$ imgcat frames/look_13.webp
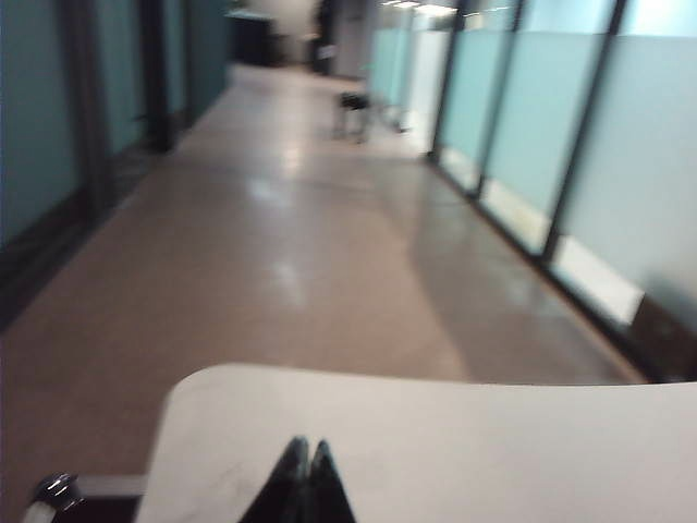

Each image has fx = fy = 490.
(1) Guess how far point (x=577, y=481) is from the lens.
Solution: Point (x=577, y=481) appears at a camera distance of 0.37 metres.
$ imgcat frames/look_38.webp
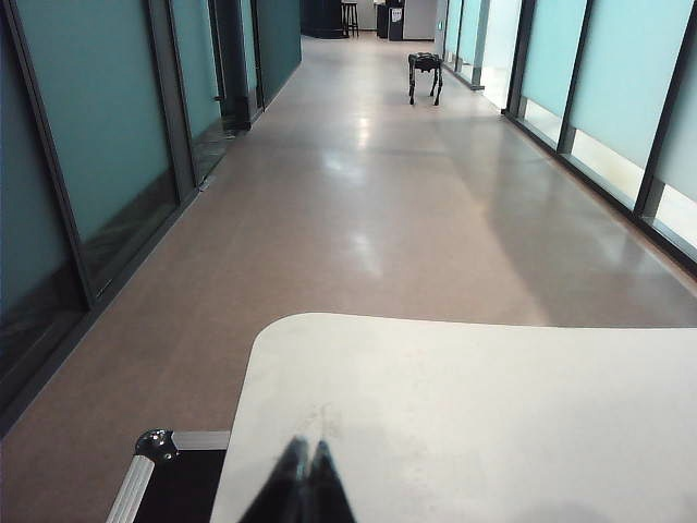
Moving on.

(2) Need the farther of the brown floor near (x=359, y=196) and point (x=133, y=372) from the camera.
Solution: Of the brown floor near (x=359, y=196) and point (x=133, y=372), the camera is farther from the brown floor near (x=359, y=196).
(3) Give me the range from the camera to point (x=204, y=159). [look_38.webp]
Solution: The scene depth at point (x=204, y=159) is 3.35 metres.
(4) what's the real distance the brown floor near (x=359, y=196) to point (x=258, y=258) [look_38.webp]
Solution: The brown floor near (x=359, y=196) and point (x=258, y=258) are 0.90 metres apart.
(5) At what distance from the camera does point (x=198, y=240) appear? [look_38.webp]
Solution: Relative to the camera, point (x=198, y=240) sits at a depth of 2.47 metres.
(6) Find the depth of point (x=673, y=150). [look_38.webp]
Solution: Along the camera's viewing axis, point (x=673, y=150) is 2.25 metres out.
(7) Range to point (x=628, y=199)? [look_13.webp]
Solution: The scene depth at point (x=628, y=199) is 2.09 metres.
